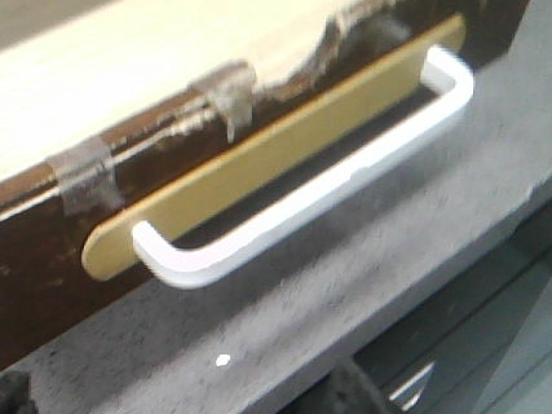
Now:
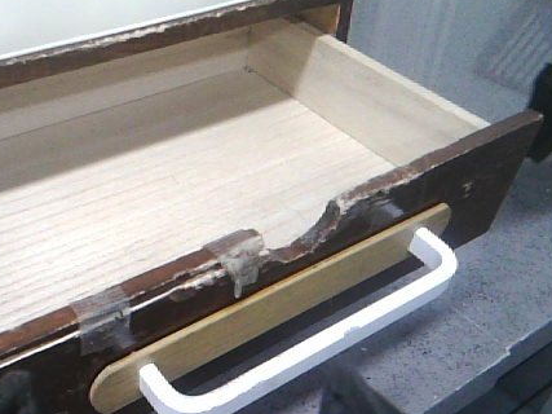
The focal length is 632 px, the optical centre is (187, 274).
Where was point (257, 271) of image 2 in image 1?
[251, 110]
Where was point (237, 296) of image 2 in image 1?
[230, 141]
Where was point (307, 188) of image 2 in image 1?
[306, 27]
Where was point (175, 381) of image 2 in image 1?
[173, 241]
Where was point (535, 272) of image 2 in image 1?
out of view
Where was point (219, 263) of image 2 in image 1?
[207, 103]
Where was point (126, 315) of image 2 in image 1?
[108, 167]
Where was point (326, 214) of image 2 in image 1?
[325, 37]
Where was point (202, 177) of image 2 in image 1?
[189, 27]
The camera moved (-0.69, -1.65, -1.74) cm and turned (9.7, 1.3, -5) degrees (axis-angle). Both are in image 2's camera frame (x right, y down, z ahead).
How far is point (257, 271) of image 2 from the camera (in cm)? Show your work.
Same point in image 1: (251, 110)
Lens distortion: small
With the camera's turn undone = (251, 110) rotated by (-9.7, -1.3, 5) degrees = (244, 226)
Parallax in y = 226 − 271 = -45 px
Pixels from centre = 226 − 274 = -48 px
Depth = (focal length × move down − pixels from centre × move ahead) / parallax = (632 × (-1.65) − (-48) × (-1.74)) / (-45) = (-1042.8 − 83.52) / (-45) = -1126.32 / (-45) = 25.0 cm
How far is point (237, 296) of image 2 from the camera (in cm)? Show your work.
Same point in image 1: (230, 141)
Lens distortion: small
With the camera's turn undone = (230, 141) rotated by (-9.7, -1.3, 5) degrees = (221, 253)
Parallax in y = 253 − 296 = -43 px
Pixels from centre = 253 − 274 = -21 px
Depth = (focal length × move down − pixels from centre × move ahead) / parallax = (632 × (-1.65) − (-21) × (-1.74)) / (-43) = (-1042.8 − 36.54) / (-43) = -1079.34 / (-43) = 25.1 cm
